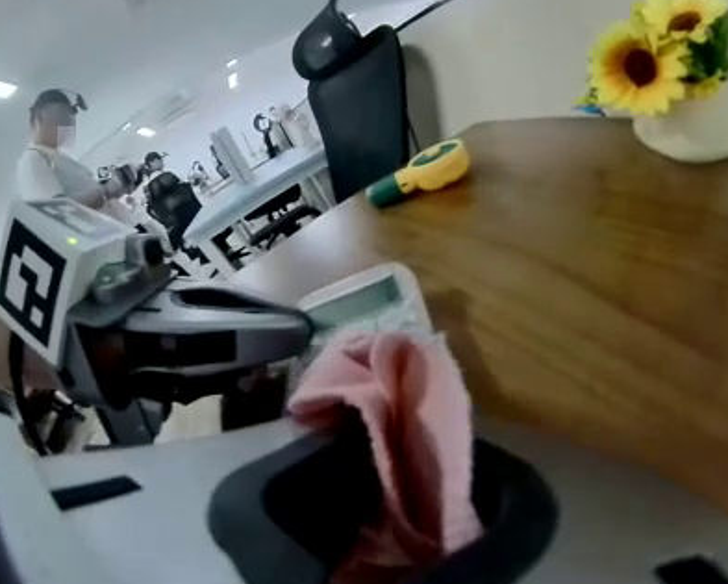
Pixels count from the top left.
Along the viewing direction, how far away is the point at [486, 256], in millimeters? Its depth is about 210 millimeters.
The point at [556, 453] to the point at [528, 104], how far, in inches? The distance is about 21.8 inches.
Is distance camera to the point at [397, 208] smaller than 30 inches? yes
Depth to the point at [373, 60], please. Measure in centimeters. Depth: 53.6 centimeters.
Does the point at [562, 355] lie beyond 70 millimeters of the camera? yes
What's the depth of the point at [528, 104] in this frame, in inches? Depth: 15.5 inches.
